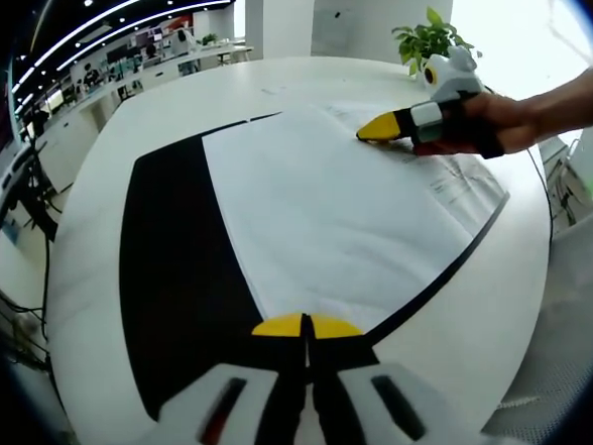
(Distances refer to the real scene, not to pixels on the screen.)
How far is the spot at (234, 119) located from the spot at (216, 179)? Answer in a sentence.

A straight line from the spot at (234, 119) to the spot at (216, 179) would be 15.3 centimetres long.

How far from the camera would you say the spot at (216, 179) is? Answer in a sentence.

The spot at (216, 179) is at a depth of 20.5 centimetres.

Camera-to-spot at (174, 155) range? Answer in a sentence.

The estimated depth of the spot at (174, 155) from the camera is 23.9 centimetres.

How far is the spot at (174, 155) located from the spot at (328, 169)? Answer in a sentence.

The actual distance between the spot at (174, 155) and the spot at (328, 169) is close to 19.9 centimetres.

